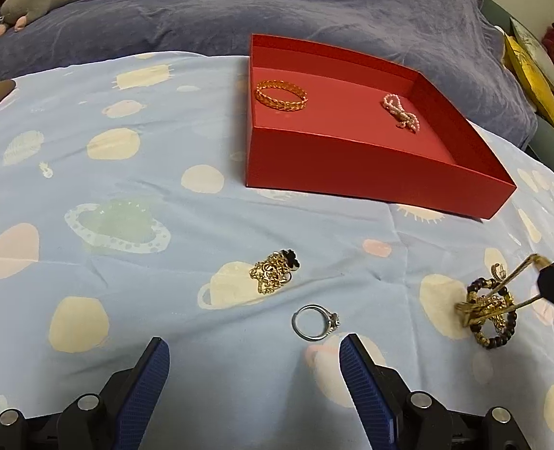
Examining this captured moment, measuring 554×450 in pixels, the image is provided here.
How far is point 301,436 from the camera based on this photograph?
112 mm

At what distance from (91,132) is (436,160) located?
0.279 meters

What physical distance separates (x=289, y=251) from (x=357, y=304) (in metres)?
0.051

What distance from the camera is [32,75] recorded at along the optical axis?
30.6cm

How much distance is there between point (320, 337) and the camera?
14.6 cm

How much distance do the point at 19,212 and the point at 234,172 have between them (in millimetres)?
163

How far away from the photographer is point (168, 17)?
628mm

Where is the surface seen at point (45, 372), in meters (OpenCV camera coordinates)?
(-0.113, 0.068, 0.099)

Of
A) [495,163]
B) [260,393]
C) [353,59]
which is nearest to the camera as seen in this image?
[260,393]

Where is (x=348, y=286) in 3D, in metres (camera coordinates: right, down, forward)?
(0.043, 0.035, 0.170)

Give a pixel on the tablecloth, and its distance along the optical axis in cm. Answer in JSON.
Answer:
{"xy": [71, 213], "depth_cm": 16.3}

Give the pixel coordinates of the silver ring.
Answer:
[315, 322]

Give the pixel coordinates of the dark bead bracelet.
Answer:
(491, 314)

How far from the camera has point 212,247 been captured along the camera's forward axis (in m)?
0.168

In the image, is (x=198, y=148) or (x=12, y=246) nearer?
(x=12, y=246)

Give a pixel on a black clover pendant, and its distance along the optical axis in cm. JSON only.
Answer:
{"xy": [275, 269], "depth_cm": 16.7}

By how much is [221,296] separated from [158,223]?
0.201 ft

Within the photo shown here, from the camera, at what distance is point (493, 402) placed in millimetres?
135

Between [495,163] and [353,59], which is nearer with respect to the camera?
[495,163]

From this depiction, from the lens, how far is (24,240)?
14.2 centimetres

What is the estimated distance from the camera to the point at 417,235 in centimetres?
21.1
